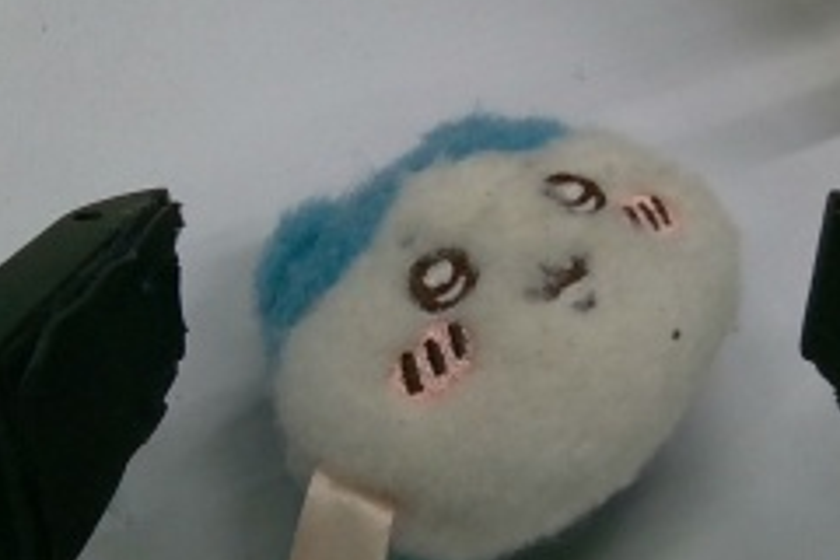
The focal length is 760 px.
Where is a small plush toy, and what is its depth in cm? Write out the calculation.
Location: (498, 295)
Opposite edges: (273, 373), (689, 393)
Size in the image = √((689 − 273)² + (393 − 373)²) = 416 px
True size ≈ 4.9 cm
Distance from the camera = focal length × true size ÷ size in the image = 760 × 4.9 ÷ 416 = 9.0 cm
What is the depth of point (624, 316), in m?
0.09
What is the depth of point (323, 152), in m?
0.14
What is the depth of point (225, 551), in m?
0.10
